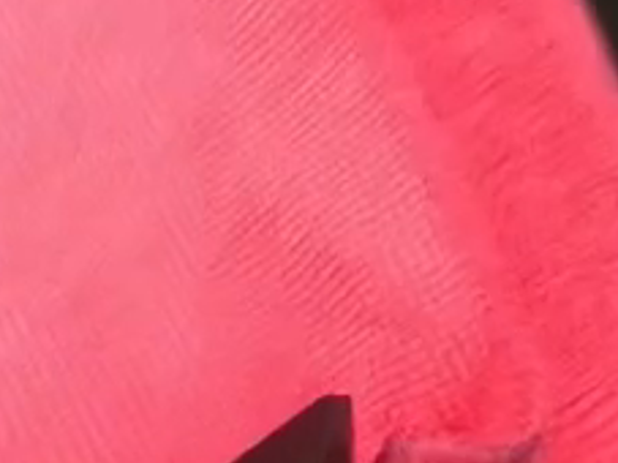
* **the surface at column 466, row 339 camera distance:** 13.4cm
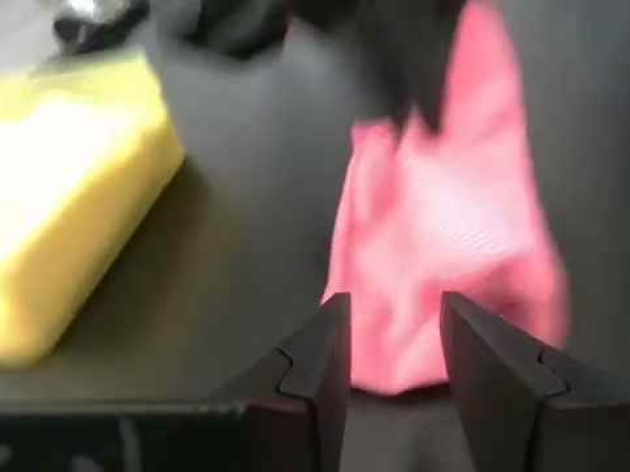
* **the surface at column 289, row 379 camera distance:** 6.3cm
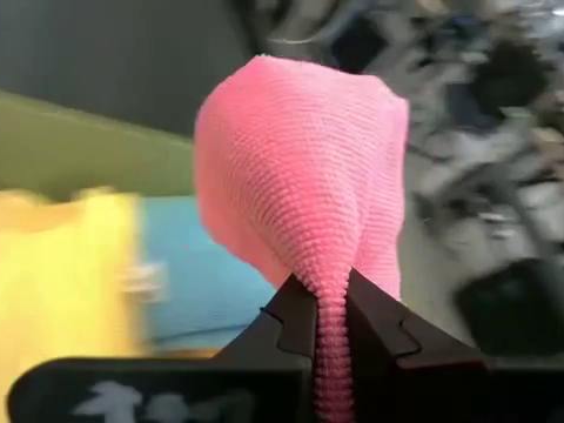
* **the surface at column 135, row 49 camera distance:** 31.9cm
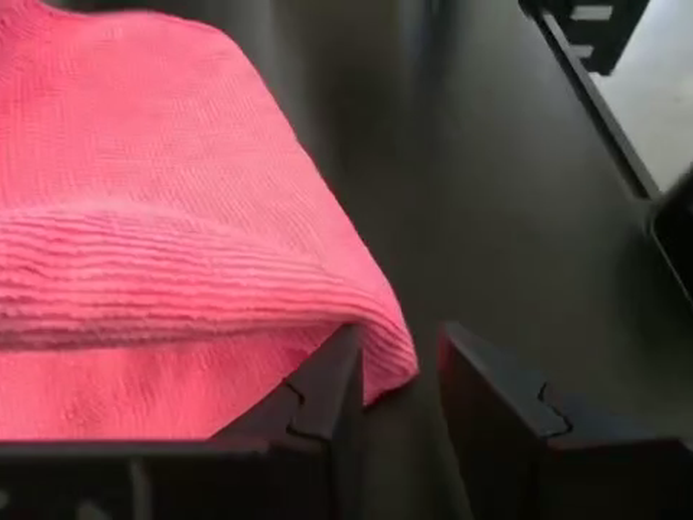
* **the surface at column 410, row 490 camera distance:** 11.6cm
